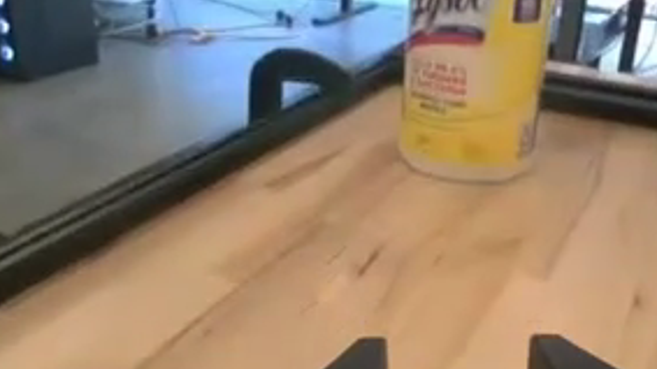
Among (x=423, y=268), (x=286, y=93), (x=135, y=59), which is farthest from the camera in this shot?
(x=135, y=59)

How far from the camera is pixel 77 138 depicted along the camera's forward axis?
9.906 feet

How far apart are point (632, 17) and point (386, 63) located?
2400mm

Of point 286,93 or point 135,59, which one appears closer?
point 286,93

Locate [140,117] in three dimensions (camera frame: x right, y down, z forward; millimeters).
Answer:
(-781, -279, 3268)

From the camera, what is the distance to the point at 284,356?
36.5 cm

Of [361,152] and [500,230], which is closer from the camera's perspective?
[500,230]

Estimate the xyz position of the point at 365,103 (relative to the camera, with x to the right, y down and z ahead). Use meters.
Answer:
(0.038, -0.078, 0.733)

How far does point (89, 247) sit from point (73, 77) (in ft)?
11.429

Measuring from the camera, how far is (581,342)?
37.5 cm

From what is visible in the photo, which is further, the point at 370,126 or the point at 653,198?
the point at 370,126

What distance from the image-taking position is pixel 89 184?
2642mm

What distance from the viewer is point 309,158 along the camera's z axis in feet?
1.961

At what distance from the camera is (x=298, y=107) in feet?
2.172

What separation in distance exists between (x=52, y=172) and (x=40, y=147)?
26.8cm

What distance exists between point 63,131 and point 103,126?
0.149m

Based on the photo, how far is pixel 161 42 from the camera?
4333 millimetres

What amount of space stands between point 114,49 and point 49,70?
0.534 metres

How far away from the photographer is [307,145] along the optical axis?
24.57 inches

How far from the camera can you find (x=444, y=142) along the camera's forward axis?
1.820ft

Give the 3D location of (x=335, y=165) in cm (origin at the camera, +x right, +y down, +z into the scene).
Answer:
(0.7, -1.4, 58.9)

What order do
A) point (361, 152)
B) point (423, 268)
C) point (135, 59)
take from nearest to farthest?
point (423, 268)
point (361, 152)
point (135, 59)

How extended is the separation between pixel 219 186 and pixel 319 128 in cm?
14.3
